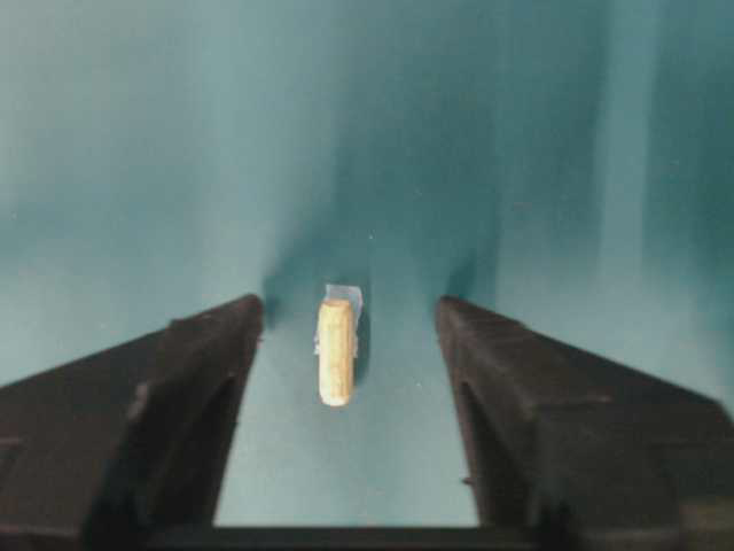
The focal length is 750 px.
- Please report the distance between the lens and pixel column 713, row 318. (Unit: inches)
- ~6.7 inches
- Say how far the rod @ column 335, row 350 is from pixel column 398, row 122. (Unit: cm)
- ~5.4 centimetres
